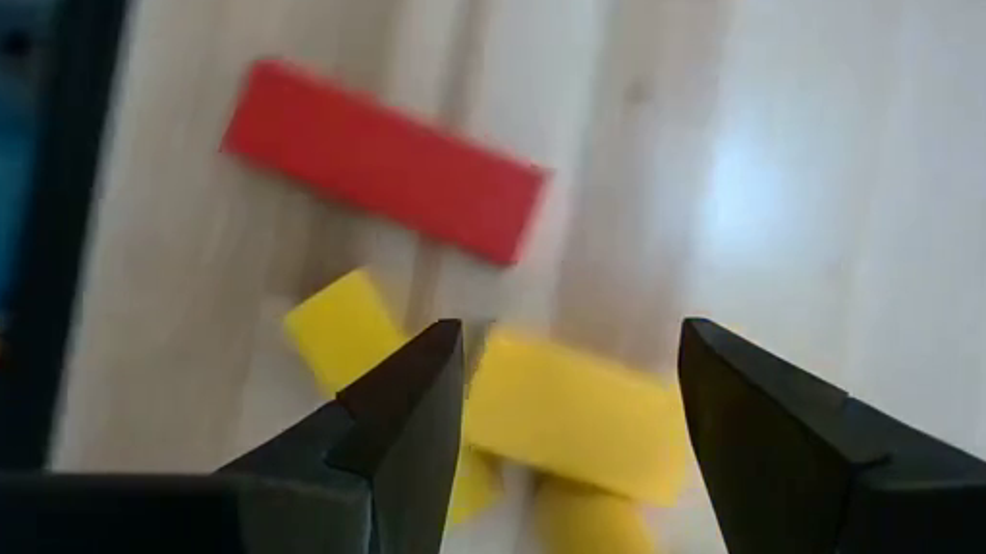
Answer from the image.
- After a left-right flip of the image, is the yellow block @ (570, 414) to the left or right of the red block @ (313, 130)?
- left
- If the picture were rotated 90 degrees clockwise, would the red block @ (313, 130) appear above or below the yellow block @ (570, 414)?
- above
